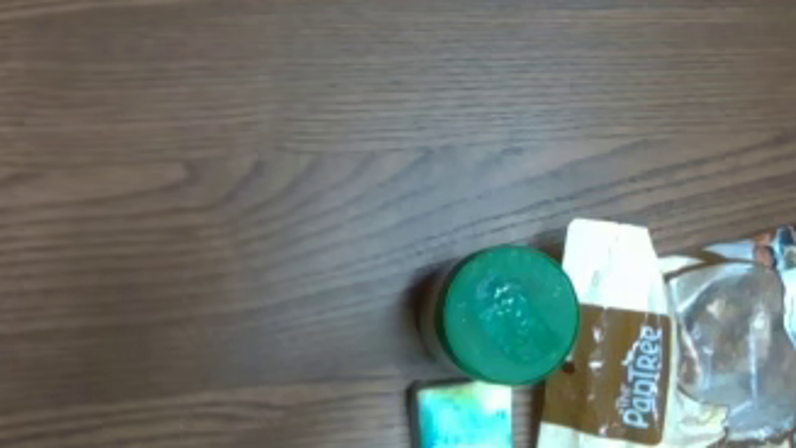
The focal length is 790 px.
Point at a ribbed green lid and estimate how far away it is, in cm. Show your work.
Location: (509, 300)
Opposite edges: (439, 315), (578, 315)
Span in pixels = 578 - 439 = 139 px
Physical span ≈ 6.6 cm
Distance = focal length × physical span / span in pixels = 790 × 6.6 / 139 = 37.5 cm
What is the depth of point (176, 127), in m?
0.43
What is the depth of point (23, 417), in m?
0.40
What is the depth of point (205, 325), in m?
0.42
